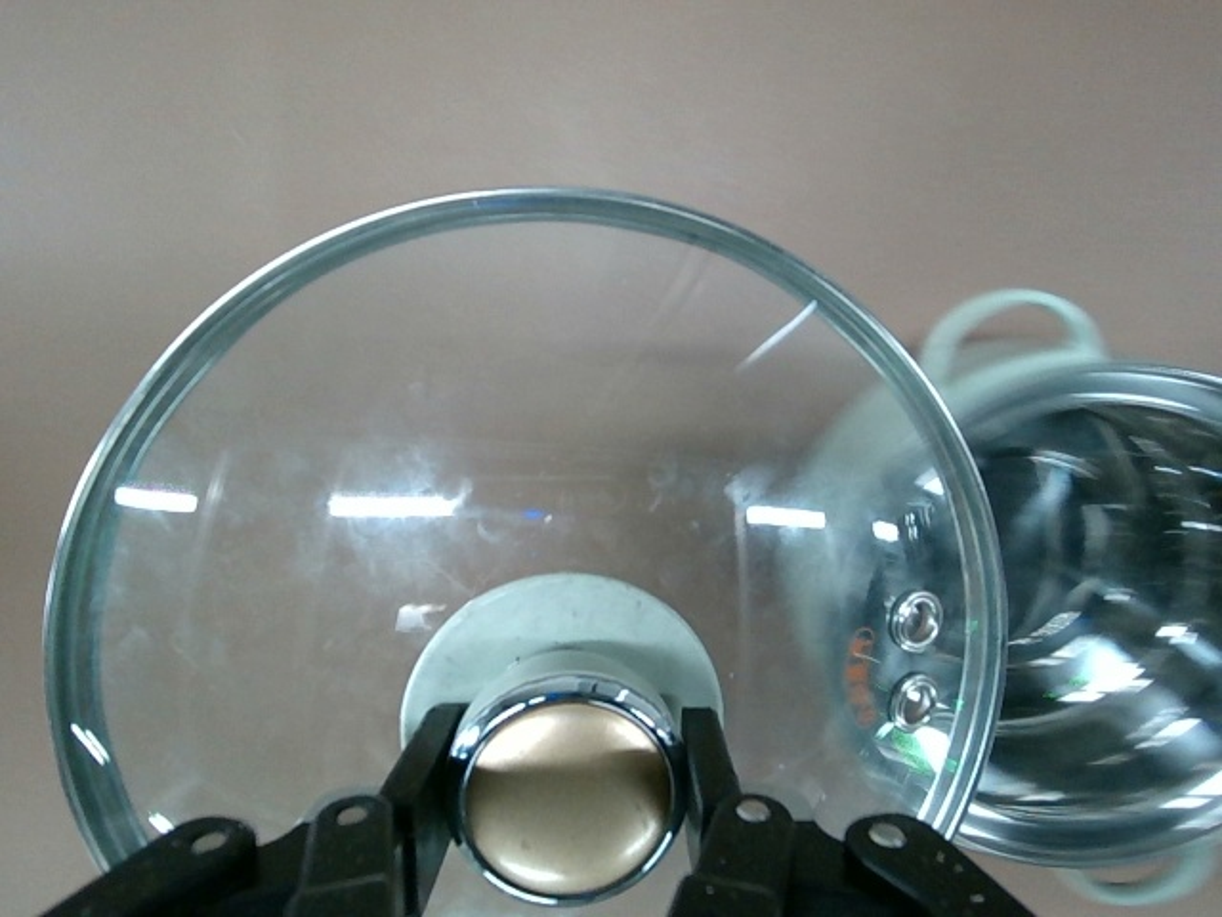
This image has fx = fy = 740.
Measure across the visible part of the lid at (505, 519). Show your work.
Real span ≈ 23.4 cm
Edge pixels: (64, 536), (984, 502)
Apparent span = √((984 - 64)² + (536 - 502)²) = 921 px
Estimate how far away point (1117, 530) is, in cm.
35.1
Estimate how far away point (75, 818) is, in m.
0.185
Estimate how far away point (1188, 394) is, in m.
0.289
